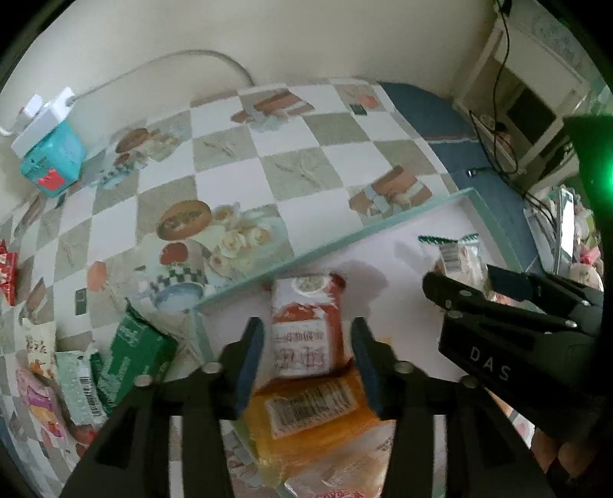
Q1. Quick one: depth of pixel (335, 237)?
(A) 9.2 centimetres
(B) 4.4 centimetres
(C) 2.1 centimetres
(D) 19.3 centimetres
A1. D

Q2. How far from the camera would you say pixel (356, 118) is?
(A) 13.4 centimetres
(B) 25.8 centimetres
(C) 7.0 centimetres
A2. B

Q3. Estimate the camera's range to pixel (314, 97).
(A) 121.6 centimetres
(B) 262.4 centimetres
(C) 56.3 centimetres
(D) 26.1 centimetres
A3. D

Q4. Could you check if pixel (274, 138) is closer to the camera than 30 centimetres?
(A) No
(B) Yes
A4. B

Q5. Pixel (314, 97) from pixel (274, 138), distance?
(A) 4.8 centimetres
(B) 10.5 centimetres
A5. B

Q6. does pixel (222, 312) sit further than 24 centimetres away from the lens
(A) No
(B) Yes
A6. A

